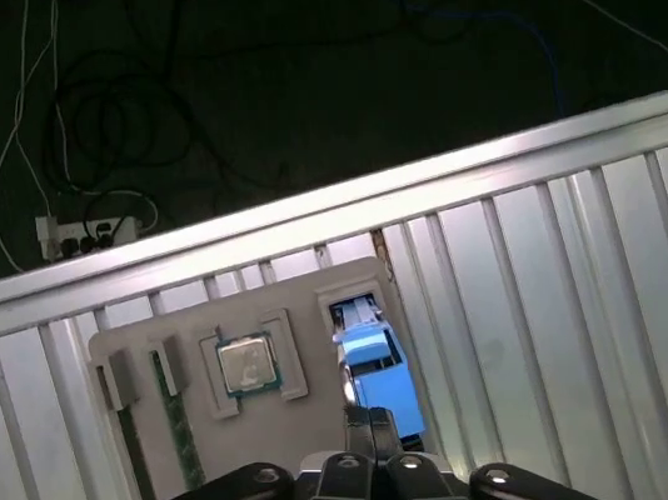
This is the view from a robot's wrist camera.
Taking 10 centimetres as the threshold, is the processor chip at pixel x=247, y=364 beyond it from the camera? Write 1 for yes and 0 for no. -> 1
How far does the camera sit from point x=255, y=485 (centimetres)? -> About 10.6 centimetres from the camera.
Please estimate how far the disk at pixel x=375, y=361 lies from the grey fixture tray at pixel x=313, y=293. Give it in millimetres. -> roughly 152 millimetres
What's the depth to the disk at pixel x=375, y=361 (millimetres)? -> Depth: 186 millimetres.
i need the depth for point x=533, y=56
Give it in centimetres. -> I'd say 116.5 centimetres.
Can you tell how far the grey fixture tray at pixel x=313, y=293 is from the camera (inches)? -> Depth: 13.2 inches.
